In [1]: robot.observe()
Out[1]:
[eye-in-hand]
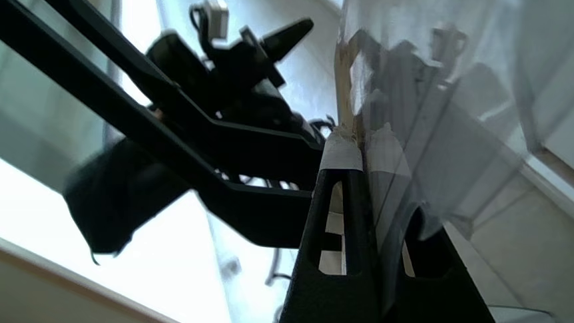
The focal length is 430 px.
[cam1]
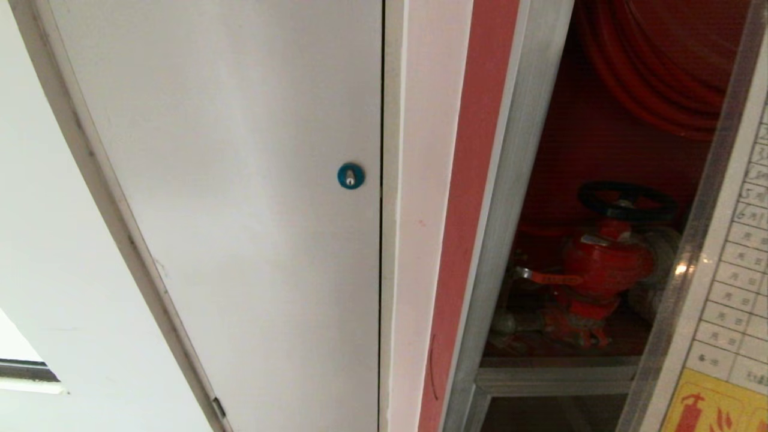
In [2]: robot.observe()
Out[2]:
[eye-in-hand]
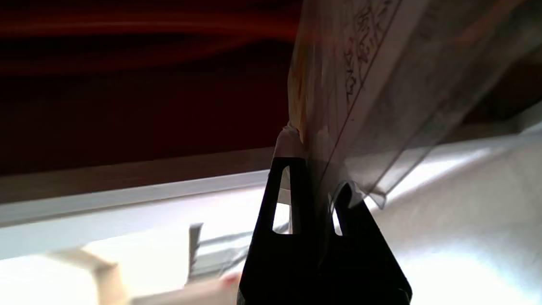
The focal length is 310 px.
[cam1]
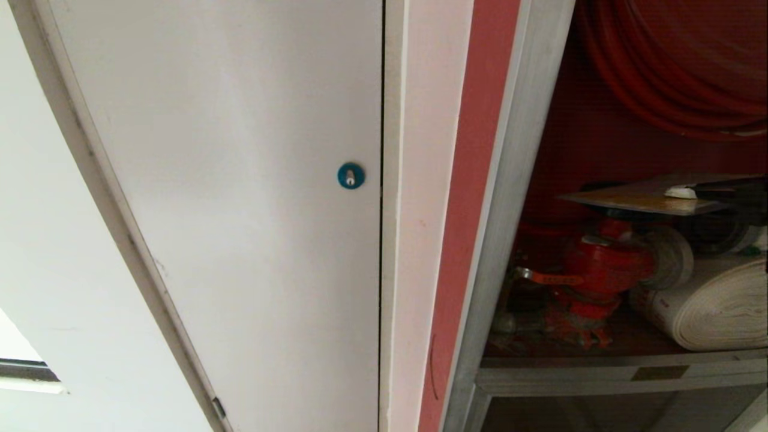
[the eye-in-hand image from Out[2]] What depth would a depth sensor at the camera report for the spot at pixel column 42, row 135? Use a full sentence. Looking through the camera, the spot at pixel column 42, row 135 is about 0.24 m away.
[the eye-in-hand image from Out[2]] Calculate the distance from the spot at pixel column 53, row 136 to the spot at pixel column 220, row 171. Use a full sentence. The spot at pixel column 220, row 171 lies at a distance from the spot at pixel column 53, row 136 of about 0.13 m.
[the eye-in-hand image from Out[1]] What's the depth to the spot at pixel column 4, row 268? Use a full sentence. In camera coordinates, the spot at pixel column 4, row 268 has a depth of 1.37 m.
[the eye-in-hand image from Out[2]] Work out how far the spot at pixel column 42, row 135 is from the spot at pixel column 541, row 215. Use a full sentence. The segment joining the spot at pixel column 42, row 135 and the spot at pixel column 541, row 215 has a length of 1.58 m.
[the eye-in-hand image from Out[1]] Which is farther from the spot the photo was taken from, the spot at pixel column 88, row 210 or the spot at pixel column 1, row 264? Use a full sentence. Between the spot at pixel column 88, row 210 and the spot at pixel column 1, row 264, the more distant from the lens is the spot at pixel column 1, row 264.
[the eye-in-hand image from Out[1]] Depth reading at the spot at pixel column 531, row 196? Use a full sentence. Looking through the camera, the spot at pixel column 531, row 196 is about 1.40 m away.
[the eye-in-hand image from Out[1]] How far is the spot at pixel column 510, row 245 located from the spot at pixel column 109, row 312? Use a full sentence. The distance of the spot at pixel column 510, row 245 from the spot at pixel column 109, row 312 is about 1.38 m.
